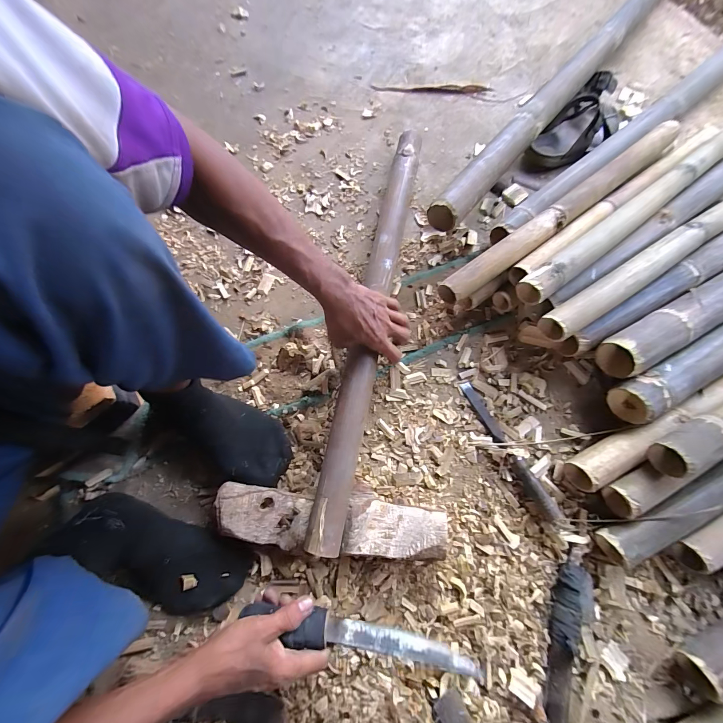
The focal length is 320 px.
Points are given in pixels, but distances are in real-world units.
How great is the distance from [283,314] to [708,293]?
28.81 inches

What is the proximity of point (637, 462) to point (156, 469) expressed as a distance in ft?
2.45

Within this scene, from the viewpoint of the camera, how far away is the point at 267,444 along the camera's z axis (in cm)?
50.2

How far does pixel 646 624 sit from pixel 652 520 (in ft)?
0.51

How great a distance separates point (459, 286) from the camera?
51.6 cm

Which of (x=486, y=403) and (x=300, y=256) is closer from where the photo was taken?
(x=300, y=256)

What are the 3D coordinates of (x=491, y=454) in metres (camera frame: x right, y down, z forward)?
(0.215, 0.155, 0.537)

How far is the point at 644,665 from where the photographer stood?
46.0cm

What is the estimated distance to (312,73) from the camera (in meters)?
0.79

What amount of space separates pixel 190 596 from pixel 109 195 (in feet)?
1.70

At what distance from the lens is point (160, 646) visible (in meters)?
0.45

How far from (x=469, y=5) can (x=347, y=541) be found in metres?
1.29

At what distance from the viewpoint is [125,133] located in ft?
0.75

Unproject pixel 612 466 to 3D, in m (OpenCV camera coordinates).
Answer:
(0.374, 0.156, 0.484)

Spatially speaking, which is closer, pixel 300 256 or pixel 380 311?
pixel 300 256

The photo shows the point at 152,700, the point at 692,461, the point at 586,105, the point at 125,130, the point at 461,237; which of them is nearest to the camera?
the point at 125,130

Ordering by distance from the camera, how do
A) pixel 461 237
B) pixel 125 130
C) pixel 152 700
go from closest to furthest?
pixel 125 130 < pixel 152 700 < pixel 461 237

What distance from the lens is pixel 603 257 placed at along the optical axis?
556 mm

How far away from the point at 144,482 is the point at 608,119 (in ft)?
3.79

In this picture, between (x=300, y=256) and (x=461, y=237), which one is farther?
(x=461, y=237)

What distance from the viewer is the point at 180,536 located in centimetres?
45.8

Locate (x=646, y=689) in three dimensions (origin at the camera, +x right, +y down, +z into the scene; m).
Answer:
(0.396, 0.455, 0.451)

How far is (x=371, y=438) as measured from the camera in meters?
0.55
